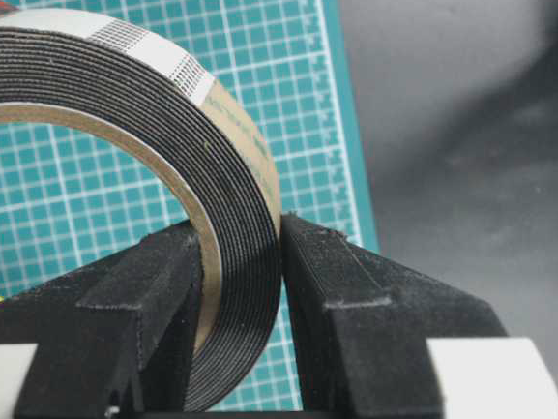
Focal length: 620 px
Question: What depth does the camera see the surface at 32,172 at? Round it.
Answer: 0.32 m

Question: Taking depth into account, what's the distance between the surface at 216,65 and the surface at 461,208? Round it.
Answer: 0.15 m

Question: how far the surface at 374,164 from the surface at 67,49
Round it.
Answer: 0.24 m

